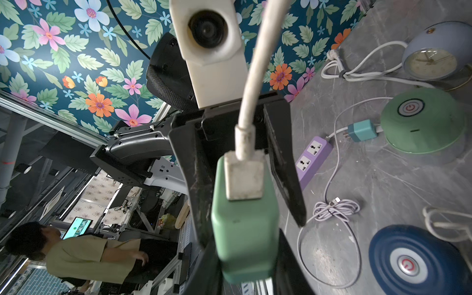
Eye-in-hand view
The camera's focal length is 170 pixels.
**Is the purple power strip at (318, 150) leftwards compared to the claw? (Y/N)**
N.

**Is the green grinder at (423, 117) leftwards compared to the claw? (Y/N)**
N.

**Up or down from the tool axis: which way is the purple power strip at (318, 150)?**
Down.

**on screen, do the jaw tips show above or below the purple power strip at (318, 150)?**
Below.

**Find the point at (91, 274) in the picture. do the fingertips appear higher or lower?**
Higher.

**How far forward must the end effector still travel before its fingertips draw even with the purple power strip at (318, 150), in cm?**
32.5 centimeters.

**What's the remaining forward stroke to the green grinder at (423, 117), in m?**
0.157 meters.

